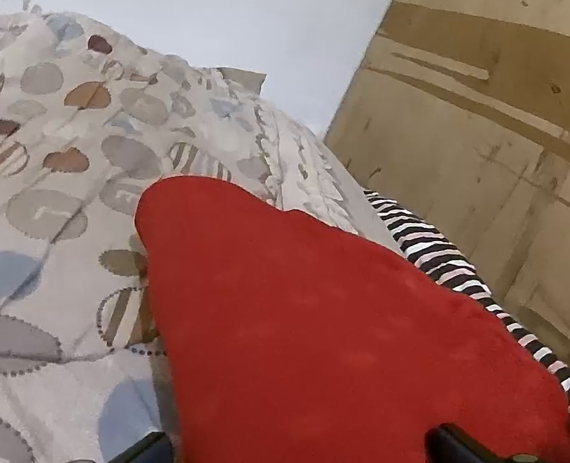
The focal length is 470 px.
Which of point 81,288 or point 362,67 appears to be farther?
point 362,67

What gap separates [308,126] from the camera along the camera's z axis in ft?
5.449

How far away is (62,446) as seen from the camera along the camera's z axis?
0.552ft

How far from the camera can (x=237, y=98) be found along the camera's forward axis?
0.767 metres

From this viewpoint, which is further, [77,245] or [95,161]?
[95,161]

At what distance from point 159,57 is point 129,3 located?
724 mm

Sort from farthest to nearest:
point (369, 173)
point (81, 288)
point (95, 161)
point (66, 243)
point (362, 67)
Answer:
point (362, 67), point (369, 173), point (95, 161), point (66, 243), point (81, 288)

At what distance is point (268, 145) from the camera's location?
26.29 inches

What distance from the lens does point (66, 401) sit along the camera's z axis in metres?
0.188

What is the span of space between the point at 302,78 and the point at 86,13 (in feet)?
2.456

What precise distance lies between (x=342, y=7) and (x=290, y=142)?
3.400ft

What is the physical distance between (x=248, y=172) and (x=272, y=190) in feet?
0.136

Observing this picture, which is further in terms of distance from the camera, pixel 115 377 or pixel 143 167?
pixel 143 167

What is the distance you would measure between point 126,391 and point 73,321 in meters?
0.054

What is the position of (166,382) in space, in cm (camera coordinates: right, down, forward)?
(-6.1, 7.5, 22.6)

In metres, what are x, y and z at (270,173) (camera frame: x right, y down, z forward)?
(-0.019, -0.075, 0.604)

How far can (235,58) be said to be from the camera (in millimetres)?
1478

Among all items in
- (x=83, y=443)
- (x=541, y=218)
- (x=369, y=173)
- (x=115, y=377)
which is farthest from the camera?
(x=369, y=173)

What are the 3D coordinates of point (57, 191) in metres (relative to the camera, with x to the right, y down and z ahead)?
(-0.184, -0.039, 0.352)

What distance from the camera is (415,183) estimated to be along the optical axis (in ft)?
3.981

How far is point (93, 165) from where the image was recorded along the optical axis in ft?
1.347

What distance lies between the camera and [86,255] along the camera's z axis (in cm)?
29.3

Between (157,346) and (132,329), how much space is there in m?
0.019
